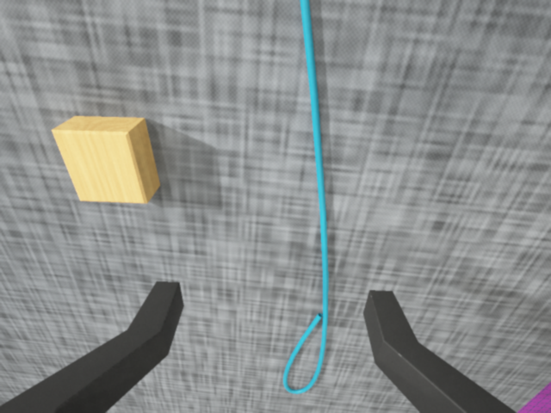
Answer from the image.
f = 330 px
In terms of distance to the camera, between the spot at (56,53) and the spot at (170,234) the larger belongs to the spot at (170,234).
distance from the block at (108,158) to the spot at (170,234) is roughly 5.8cm
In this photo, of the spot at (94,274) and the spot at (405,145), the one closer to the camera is the spot at (405,145).
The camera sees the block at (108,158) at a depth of 13.4cm.
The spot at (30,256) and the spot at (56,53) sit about 12.9cm from each other.
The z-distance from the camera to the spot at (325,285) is 18.9cm.
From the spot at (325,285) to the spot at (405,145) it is 9.1cm.
